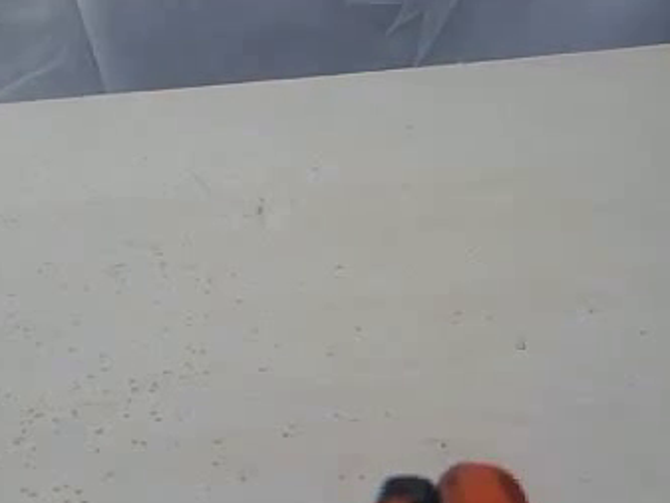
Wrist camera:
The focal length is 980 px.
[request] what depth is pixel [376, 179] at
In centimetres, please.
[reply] 54.7 cm from the camera.
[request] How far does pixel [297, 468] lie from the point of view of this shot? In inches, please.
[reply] Close to 14.4 in.
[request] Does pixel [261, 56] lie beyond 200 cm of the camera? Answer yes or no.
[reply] No.
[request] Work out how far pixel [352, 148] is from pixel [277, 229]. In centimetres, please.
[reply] roughly 9.3 cm
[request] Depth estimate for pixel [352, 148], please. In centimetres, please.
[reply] It's about 58.3 cm away.
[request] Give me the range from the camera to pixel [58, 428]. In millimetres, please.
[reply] It's roughly 404 mm from the lens.
